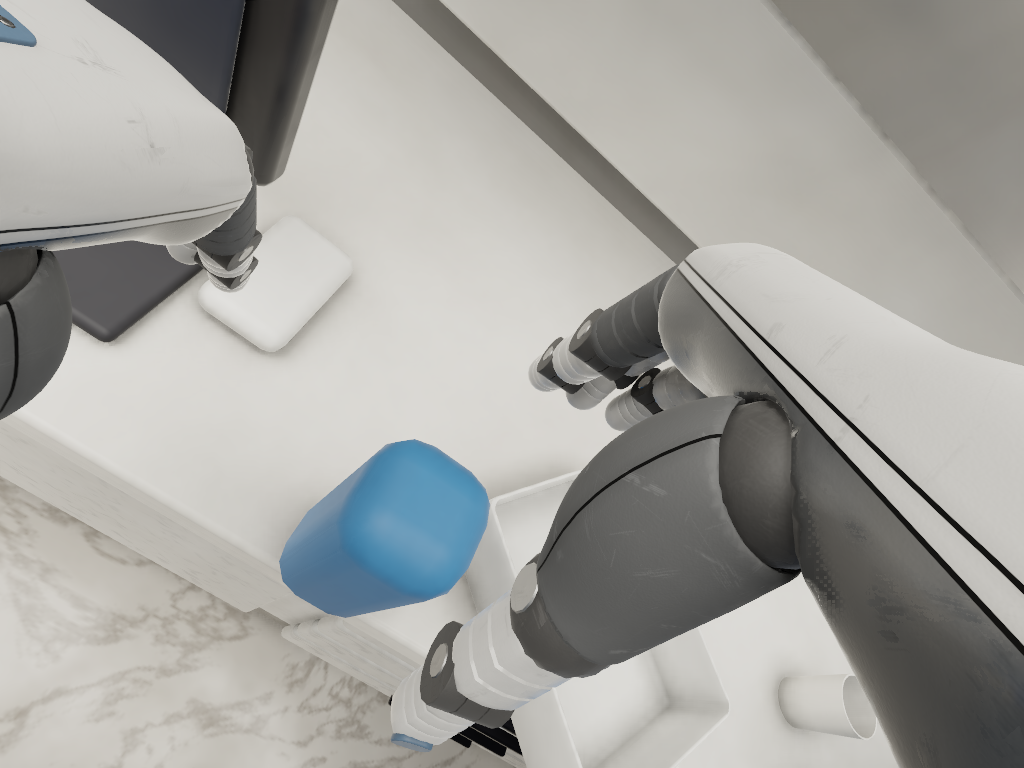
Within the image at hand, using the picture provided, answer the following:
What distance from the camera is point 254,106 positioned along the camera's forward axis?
0.350 meters

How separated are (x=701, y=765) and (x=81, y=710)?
1.100 meters

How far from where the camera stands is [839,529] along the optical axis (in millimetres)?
78

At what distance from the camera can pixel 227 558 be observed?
0.783 meters

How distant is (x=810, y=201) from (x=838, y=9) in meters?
0.299

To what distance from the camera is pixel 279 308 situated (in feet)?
1.706

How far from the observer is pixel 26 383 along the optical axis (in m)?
0.127

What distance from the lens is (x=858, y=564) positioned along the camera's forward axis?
2.94 inches

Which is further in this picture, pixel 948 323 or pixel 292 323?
pixel 948 323

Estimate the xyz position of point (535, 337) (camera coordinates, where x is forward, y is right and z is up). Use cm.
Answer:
(73.8, 3.2, 6.4)

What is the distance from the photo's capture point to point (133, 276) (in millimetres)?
475

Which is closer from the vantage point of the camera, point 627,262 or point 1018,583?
point 1018,583

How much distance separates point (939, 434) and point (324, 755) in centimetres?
143.9

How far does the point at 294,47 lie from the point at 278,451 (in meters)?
0.330

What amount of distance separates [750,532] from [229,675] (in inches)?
53.51

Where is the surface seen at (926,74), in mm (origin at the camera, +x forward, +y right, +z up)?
(852, 654, 488)

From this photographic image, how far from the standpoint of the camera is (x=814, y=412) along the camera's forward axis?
0.089 m

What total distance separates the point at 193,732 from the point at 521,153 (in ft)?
4.159

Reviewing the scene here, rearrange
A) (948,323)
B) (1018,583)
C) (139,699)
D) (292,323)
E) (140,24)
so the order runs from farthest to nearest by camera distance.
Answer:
(139,699) > (948,323) > (292,323) > (140,24) > (1018,583)

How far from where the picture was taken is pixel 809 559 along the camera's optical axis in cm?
8.5

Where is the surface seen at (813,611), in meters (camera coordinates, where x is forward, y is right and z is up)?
(0.830, 0.463, -0.350)

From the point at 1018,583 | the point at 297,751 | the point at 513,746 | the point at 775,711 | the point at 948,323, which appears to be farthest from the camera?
the point at 297,751

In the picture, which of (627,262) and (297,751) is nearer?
(627,262)
